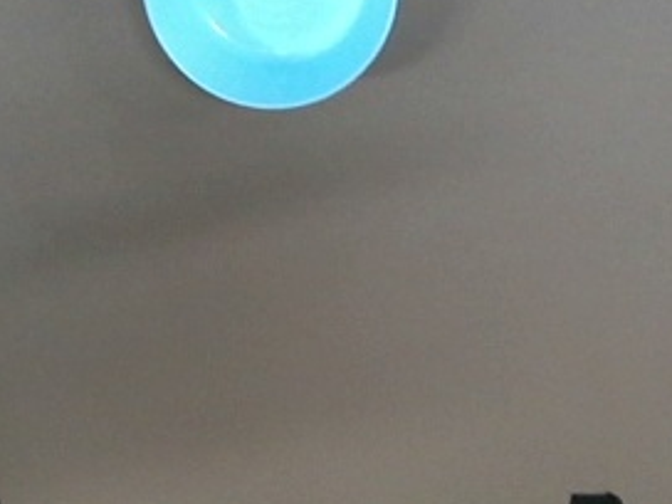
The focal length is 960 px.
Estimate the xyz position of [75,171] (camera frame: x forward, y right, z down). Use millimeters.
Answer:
(528, -144, -45)

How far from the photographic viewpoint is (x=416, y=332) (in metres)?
0.56

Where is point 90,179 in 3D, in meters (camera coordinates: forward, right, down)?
(0.529, -0.136, -0.041)

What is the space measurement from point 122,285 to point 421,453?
0.682 ft

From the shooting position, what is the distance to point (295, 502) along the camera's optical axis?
61.5 centimetres

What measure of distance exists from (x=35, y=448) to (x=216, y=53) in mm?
279

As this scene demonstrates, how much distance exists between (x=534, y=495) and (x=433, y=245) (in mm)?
183

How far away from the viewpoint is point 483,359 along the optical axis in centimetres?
57.1

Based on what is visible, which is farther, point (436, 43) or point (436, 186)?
point (436, 186)

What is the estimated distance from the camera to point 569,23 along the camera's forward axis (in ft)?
1.61

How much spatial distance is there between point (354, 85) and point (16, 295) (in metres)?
0.23

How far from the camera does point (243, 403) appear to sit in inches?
23.08

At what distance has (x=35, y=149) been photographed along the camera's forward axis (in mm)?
522

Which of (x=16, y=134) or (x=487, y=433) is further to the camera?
(x=487, y=433)

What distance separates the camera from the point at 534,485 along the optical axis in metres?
0.61

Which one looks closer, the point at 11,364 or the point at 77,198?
the point at 77,198

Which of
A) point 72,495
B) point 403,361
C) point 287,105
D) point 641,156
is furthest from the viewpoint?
point 72,495

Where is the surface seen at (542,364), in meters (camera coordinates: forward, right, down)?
(0.572, 0.122, 0.066)

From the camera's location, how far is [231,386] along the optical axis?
58.2cm

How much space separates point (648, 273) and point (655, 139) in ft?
0.26

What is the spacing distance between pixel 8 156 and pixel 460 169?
248 millimetres

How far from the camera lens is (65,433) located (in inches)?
23.50

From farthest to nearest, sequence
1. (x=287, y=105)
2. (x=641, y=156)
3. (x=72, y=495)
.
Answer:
(x=72, y=495) > (x=641, y=156) > (x=287, y=105)
